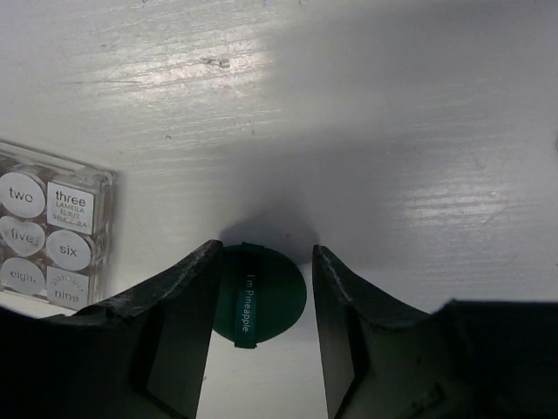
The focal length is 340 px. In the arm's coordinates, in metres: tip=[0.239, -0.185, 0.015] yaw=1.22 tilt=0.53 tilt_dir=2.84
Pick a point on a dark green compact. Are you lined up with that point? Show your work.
Dark green compact: pixel (262, 294)
Going straight down, the gripper lands at: (265, 250)
Offset right in the picture ≈ -0.001 m
Offset up in the picture ≈ -0.021 m
Picture right, in the arm's axes = (cos(yaw), sin(yaw)) = (cos(1.22), sin(1.22)) = (0.344, 0.939)
Picture up, in the arm's axes = (-sin(yaw), cos(yaw)) = (-0.939, 0.344)
Move = offset right · picture right + offset up · picture up = -0.001 · (0.344, 0.939) + (-0.021) · (-0.939, 0.344) = (0.019, -0.008) m
Target = tip + move = (0.239, -0.185) + (0.019, -0.008) = (0.258, -0.193) m
Distance to move = √(0.019² + (-0.008)²) = 0.021 m
Lined up (within 0.02 m)? 0.021 ≥ 0.02, so no
